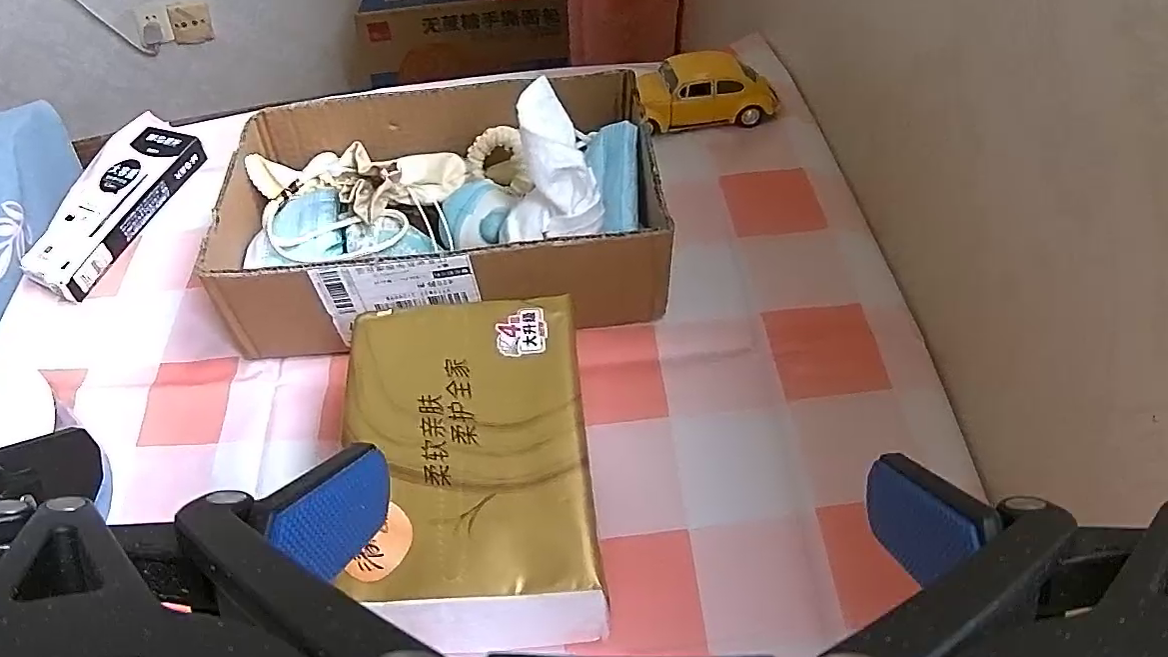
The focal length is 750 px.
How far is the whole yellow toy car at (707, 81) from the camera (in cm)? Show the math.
Real span ≈ 5.0 cm
Edge pixels: (706, 51), (710, 124)
Span in the image = sqrt((710 - 706)^2 + (124 - 51)^2) = 73 px
Distance from the camera = focal length * real span / span in the image = 750 * 5.0 / 73 = 51.4 cm
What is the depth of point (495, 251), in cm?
32.1
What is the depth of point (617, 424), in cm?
33.6
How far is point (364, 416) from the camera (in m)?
0.27
